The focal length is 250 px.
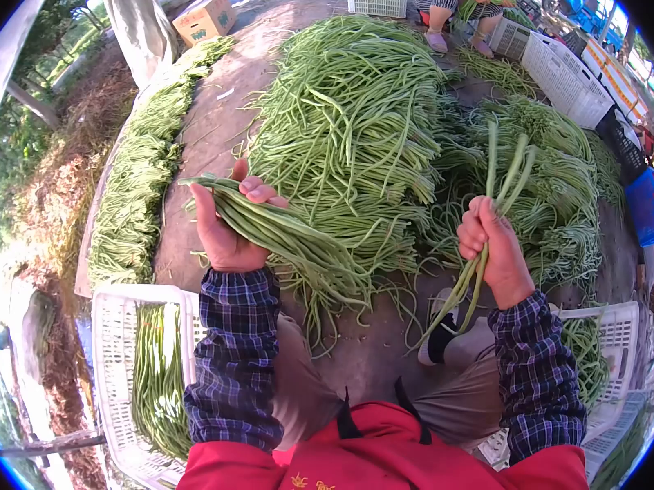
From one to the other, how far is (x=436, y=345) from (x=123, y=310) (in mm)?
984

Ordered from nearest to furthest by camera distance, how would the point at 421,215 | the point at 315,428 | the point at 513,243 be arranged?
the point at 513,243, the point at 315,428, the point at 421,215

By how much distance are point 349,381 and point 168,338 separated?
56.1 cm

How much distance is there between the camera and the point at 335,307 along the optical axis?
28.66 inches

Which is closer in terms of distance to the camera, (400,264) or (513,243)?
(513,243)

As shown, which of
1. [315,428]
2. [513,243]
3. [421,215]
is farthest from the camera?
[421,215]

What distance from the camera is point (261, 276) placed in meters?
0.277

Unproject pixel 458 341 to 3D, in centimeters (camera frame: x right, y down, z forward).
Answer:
(30.1, 21.8, 48.9)

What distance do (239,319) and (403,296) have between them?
22.95 inches

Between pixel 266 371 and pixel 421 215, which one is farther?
pixel 421 215

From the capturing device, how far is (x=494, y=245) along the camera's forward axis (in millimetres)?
257

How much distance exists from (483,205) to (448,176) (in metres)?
0.691

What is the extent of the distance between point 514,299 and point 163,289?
3.214 ft

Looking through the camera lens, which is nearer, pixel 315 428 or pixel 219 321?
pixel 219 321

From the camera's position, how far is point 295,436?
0.331 m

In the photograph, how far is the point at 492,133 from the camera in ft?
2.421

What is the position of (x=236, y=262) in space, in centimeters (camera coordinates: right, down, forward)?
(-9.9, 2.0, 26.5)

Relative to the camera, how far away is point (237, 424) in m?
0.212

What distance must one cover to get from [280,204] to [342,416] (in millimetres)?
361

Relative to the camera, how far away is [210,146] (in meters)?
1.042

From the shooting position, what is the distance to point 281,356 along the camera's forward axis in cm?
31.5

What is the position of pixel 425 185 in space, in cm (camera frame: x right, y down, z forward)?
(26.5, -16.0, 62.7)

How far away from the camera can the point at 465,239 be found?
289 millimetres
